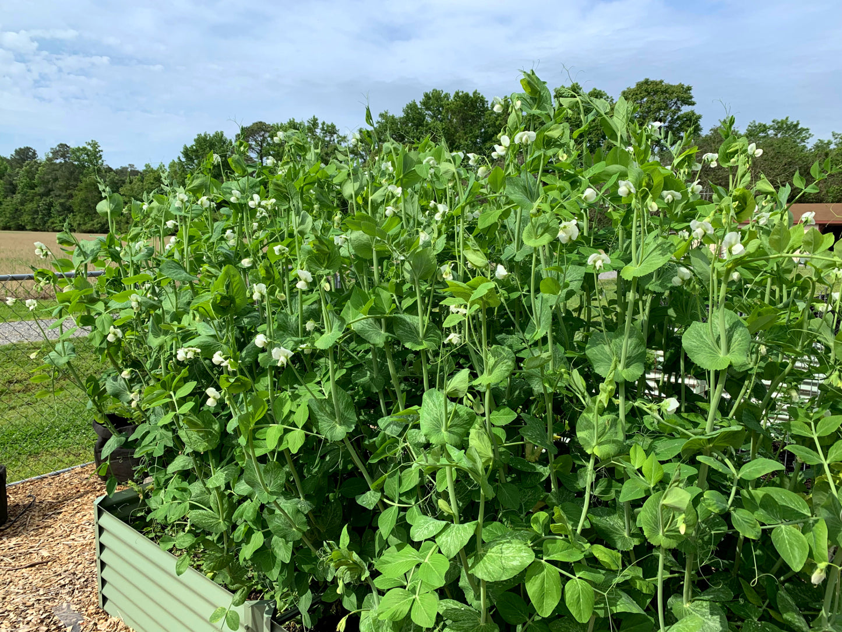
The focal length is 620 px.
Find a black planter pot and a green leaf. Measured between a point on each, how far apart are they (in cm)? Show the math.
Black planter pot: pixel (119, 455), depth ≈ 225.4 cm
Green leaf: pixel (712, 346), depth ≈ 93.0 cm
Offset in the image plane ≈ 160.8 cm
Depth offset = 225.4 - 93.0 = 132.4 cm
Distance = sqrt(offset in the image plane^2 + depth offset^2) = sqrt(160.8^2 + 132.4^2) = 208.3 cm
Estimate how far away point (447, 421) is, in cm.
97.9
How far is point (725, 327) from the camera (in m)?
0.923
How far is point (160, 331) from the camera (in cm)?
136.7
